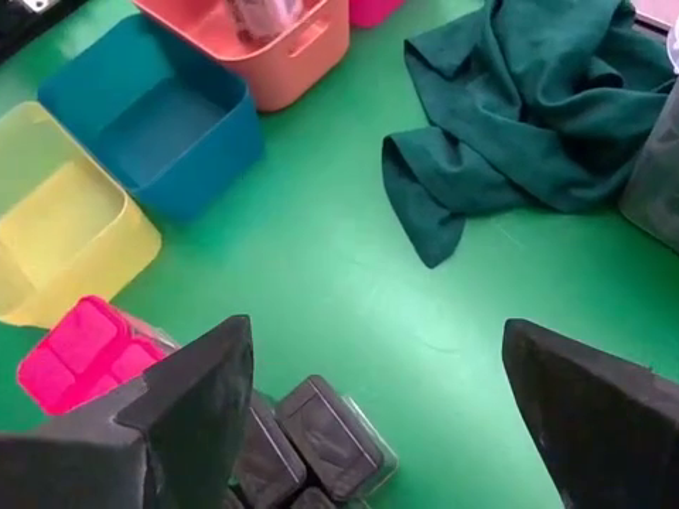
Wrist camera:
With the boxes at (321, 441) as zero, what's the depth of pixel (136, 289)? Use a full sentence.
The distance from the camera to pixel (136, 289) exceeds that to the boxes at (321, 441) by 15.6 centimeters.
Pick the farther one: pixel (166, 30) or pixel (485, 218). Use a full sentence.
Ranking pixel (166, 30) and pixel (485, 218) by depth, the farther comes out as pixel (166, 30).
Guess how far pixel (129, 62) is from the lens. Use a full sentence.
The z-distance from the camera to pixel (129, 62) is 46.6 centimeters.
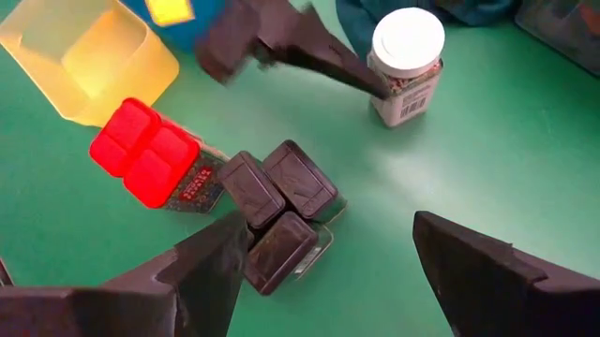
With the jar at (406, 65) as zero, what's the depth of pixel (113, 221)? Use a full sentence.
The distance from the camera to pixel (113, 221) exceeds that to the jar at (406, 65) by 15.5 centimeters.
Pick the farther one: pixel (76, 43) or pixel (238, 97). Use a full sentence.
Ranking pixel (76, 43) and pixel (238, 97) by depth, the farther comes out as pixel (76, 43).
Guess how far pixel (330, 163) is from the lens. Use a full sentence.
The z-distance from the camera to pixel (330, 163) is 30.3 centimeters.
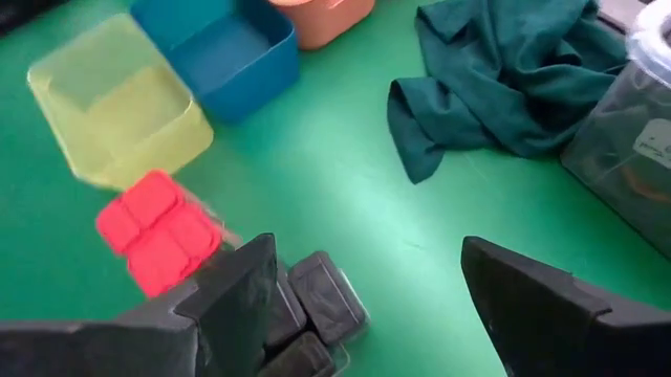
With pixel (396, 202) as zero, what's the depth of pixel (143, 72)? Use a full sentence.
The distance from the camera to pixel (143, 72) exceeds that to pixel (396, 202) by 10.7 centimeters.
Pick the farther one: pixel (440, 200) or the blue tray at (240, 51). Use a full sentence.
Ranking pixel (440, 200) and the blue tray at (240, 51) by depth, the farther comes out as the blue tray at (240, 51).
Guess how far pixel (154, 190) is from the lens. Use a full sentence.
The z-distance from the camera to pixel (154, 190) is 27.2 centimeters.
